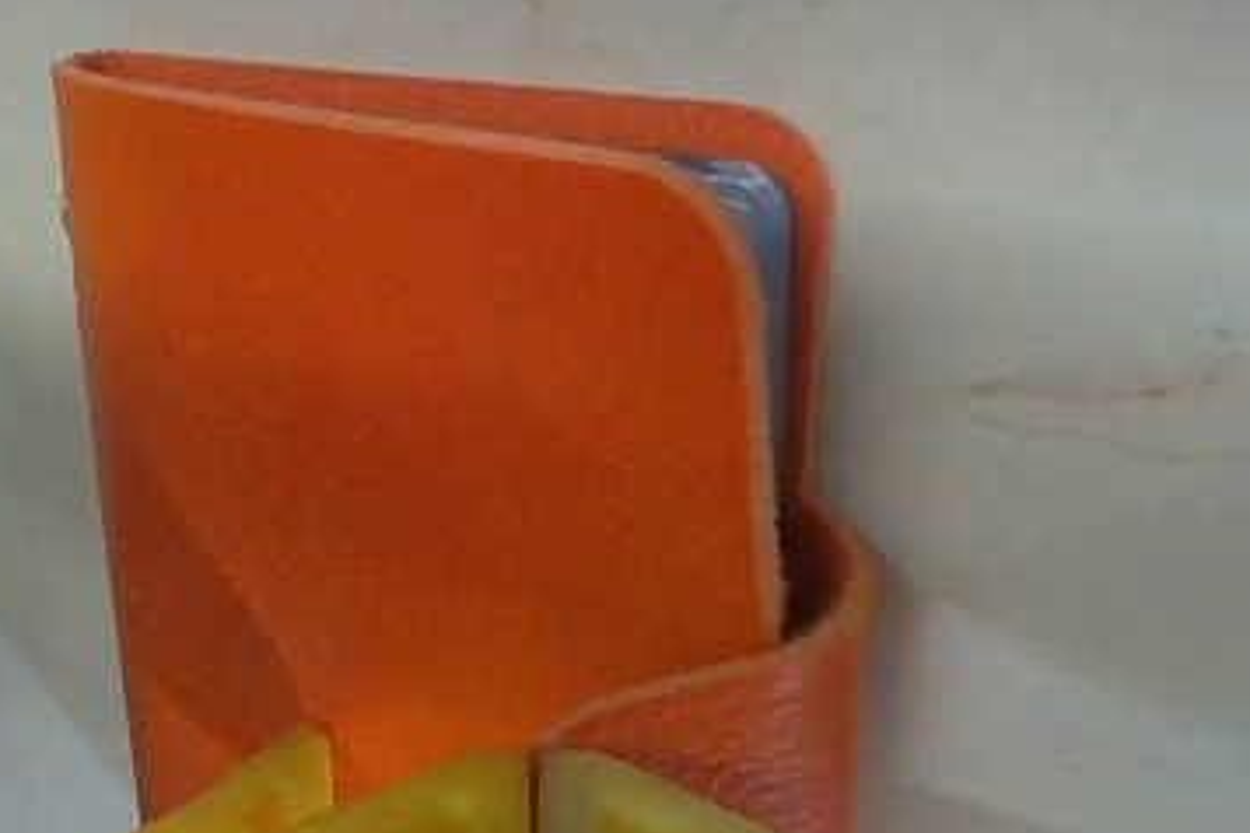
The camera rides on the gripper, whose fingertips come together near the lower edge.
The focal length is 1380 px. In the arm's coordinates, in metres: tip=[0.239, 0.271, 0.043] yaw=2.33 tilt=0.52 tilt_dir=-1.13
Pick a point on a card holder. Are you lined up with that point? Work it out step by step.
Card holder: pixel (446, 484)
Where the gripper would land: (640, 695)
Error right in the image: about -0.018 m
Error up in the image: about 0.014 m
Image right, in the arm's axes = (cos(yaw), sin(yaw)) = (cos(2.33), sin(2.33)) = (-0.688, 0.725)
Image up, in the arm's axes = (-sin(yaw), cos(yaw)) = (-0.725, -0.688)
Move = error right * image right + error up * image up = -0.018 * (-0.688, 0.725) + 0.014 * (-0.725, -0.688) = (0.002, -0.023) m
New position = tip + move = (0.239, 0.271) + (0.002, -0.023) = (0.241, 0.248) m
Length of the move = sqrt(0.002^2 + (-0.023)^2) = 0.023 m
Lined up (within 0.02 m)? 0.023 >= 0.02, so no
